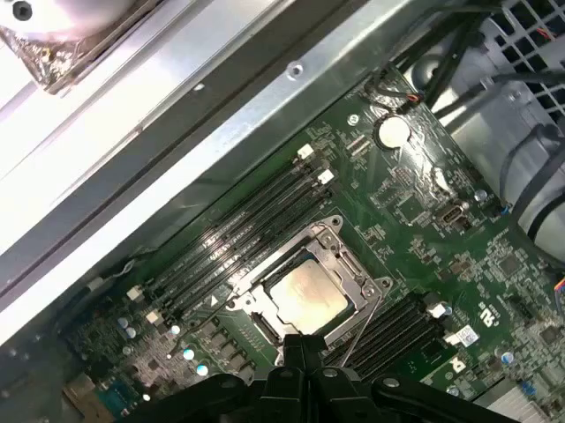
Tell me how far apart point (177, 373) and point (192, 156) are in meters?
0.217

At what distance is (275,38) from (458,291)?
0.736 feet

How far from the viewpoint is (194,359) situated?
0.255m

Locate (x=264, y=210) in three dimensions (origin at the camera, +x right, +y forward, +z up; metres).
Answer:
(-0.012, 0.243, 0.004)

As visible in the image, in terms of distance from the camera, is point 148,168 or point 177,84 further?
point 177,84

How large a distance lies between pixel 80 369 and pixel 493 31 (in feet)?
1.186

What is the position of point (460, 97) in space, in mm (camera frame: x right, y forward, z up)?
(129, 250, 86)

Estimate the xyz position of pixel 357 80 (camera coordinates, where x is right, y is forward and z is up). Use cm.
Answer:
(5.1, 23.0, 9.0)

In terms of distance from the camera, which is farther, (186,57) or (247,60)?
(186,57)

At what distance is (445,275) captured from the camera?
0.243 m

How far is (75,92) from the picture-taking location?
26.7 centimetres

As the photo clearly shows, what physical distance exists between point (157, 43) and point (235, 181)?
5.01 inches

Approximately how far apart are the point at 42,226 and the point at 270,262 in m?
0.164

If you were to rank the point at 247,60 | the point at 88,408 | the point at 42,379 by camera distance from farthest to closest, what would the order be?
the point at 88,408 > the point at 42,379 > the point at 247,60

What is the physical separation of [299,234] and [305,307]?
0.050m

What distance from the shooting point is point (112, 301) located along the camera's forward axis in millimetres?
255

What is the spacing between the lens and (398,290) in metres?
0.247

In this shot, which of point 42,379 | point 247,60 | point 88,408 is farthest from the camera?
point 88,408

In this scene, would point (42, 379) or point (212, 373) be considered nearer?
point (42, 379)

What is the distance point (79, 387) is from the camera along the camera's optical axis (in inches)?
9.19

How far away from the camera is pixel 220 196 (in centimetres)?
24.1

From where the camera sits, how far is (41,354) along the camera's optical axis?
0.203m

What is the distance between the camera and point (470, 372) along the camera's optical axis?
250mm
